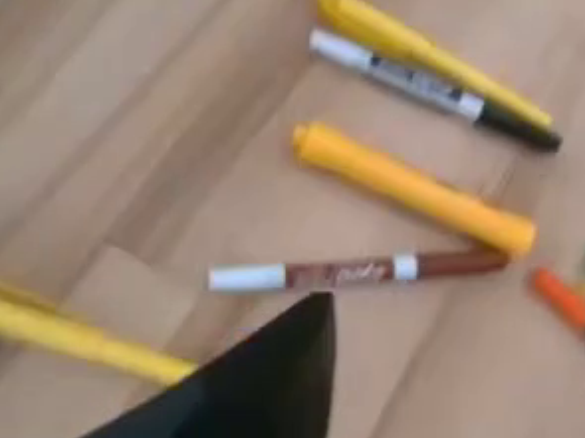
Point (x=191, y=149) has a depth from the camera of 290 millimetres.
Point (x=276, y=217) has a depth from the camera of 290 millimetres.
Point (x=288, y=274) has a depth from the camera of 278 millimetres.
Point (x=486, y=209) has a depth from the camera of 290 millimetres.
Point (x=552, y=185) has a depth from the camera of 317 millimetres.
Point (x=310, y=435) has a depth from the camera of 88 millimetres.
